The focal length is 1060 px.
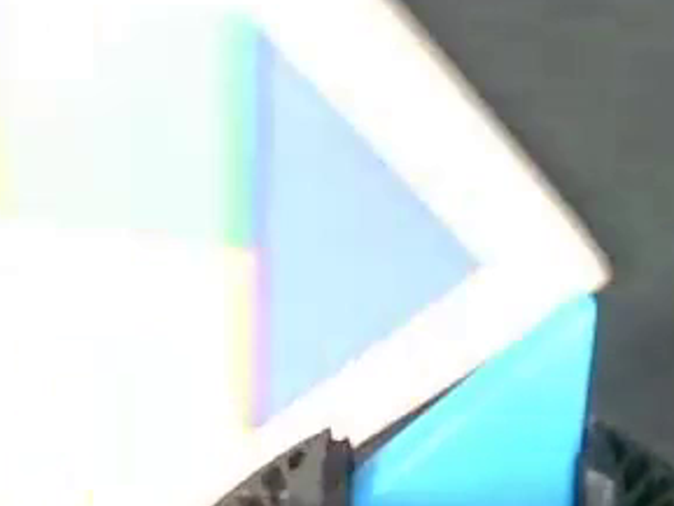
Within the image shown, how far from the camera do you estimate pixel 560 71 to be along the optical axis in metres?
0.152

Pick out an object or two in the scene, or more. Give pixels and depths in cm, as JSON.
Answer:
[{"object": "wooden tray", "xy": [397, 73], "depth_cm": 14.6}, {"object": "light blue triangle", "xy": [479, 504], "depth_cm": 12.3}]

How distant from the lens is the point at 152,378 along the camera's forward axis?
17.4 centimetres

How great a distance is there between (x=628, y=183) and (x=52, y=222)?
87 mm

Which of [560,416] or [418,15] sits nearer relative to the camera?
[560,416]

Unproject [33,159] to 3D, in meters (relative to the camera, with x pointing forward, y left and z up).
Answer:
(0.163, 0.044, 0.013)

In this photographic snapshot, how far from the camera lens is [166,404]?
6.91 inches

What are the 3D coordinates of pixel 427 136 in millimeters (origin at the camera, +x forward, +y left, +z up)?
(149, -13, 16)

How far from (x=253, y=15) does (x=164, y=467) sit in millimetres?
76

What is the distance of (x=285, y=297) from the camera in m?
0.167

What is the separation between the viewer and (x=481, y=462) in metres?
0.123

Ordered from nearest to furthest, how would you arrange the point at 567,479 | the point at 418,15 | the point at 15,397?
the point at 567,479 → the point at 418,15 → the point at 15,397

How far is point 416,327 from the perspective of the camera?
16.3 centimetres

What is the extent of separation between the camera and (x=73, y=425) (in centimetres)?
17.9

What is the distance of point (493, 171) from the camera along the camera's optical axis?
152 millimetres

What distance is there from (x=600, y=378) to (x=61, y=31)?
0.318ft

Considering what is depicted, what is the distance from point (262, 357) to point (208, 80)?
0.044 metres

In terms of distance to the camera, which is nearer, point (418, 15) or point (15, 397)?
point (418, 15)
